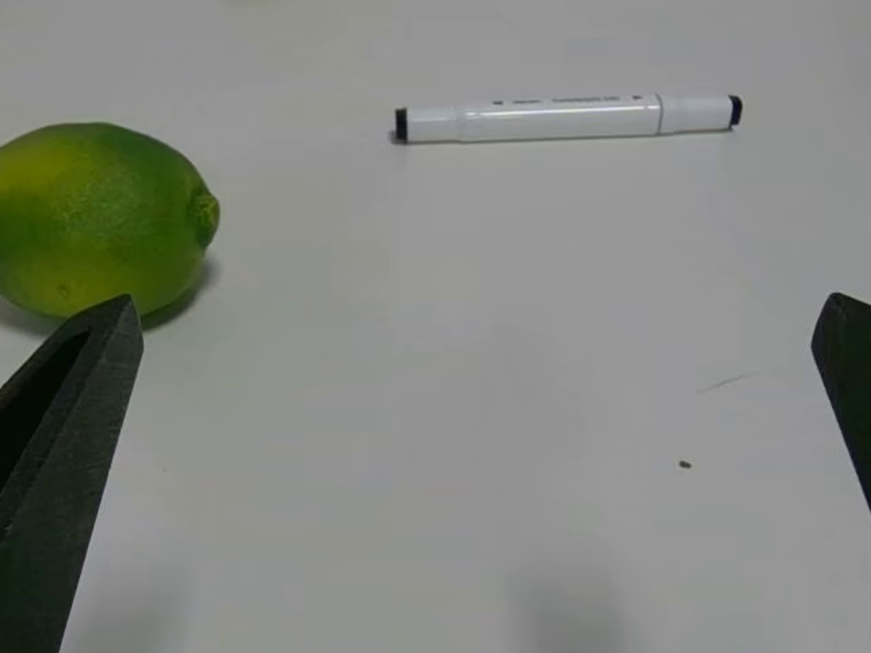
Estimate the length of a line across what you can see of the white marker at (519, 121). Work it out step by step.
Real size ≈ 15.6 cm
Opposite edges: (392, 127), (742, 111)
Size in pixels = √((742 - 392)² + (127 - 111)²) = 350 px
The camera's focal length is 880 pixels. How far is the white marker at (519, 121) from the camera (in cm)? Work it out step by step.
Depth = focal length · real size / size in pixels = 880 · 15.6 / 350 = 39.2 cm
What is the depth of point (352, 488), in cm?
24.6
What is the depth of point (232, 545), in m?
0.23
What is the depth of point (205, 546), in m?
0.23
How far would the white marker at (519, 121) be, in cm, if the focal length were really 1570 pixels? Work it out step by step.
Depth = focal length · real size / size in pixels = 1570 · 15.6 / 350 = 70.0 cm
